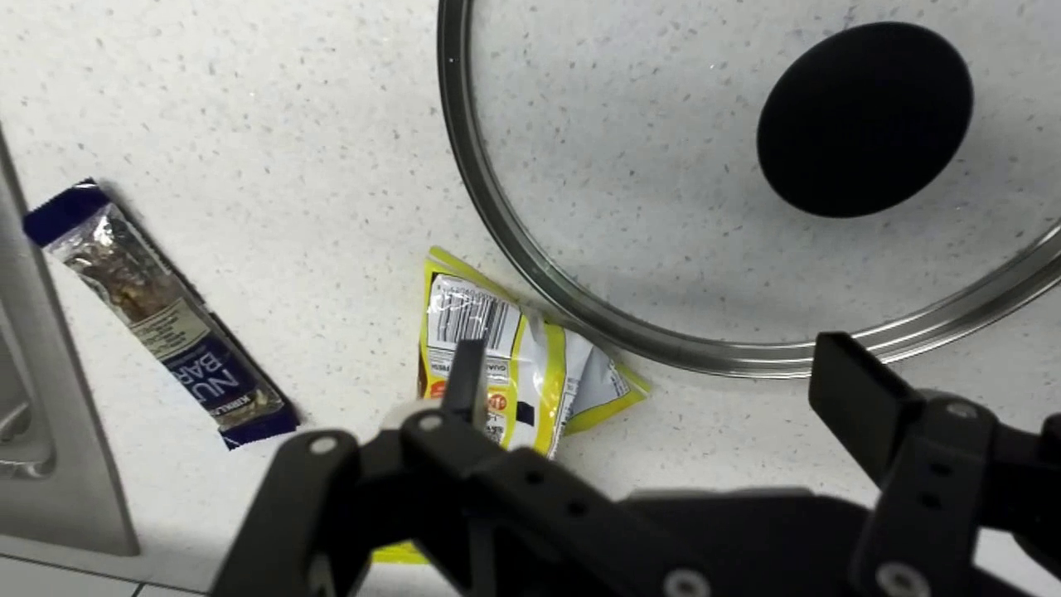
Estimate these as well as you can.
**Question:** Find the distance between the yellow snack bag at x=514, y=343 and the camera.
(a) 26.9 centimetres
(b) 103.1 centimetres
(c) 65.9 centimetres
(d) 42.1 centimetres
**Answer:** (a)

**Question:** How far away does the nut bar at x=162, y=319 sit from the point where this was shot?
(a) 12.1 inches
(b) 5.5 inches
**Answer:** (a)

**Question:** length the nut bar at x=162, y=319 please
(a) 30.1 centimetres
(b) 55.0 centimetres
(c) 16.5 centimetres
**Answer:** (c)

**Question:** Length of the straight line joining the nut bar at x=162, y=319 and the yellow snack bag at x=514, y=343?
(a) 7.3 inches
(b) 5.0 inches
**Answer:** (a)

